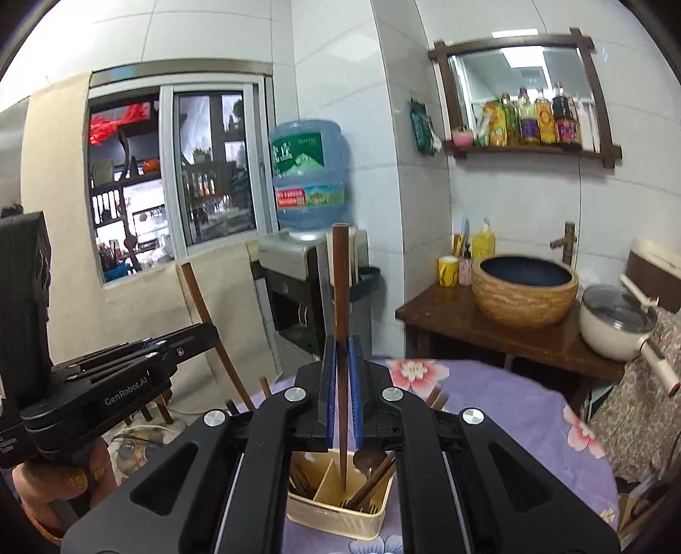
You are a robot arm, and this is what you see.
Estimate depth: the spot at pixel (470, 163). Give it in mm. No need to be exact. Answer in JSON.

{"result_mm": 934}

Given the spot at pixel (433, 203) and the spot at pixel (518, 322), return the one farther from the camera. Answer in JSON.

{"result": "spot at pixel (433, 203)"}

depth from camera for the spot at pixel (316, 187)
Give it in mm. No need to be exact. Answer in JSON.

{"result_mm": 807}

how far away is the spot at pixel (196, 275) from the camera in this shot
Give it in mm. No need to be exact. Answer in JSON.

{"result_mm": 868}

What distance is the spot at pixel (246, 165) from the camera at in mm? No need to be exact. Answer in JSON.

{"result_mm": 999}

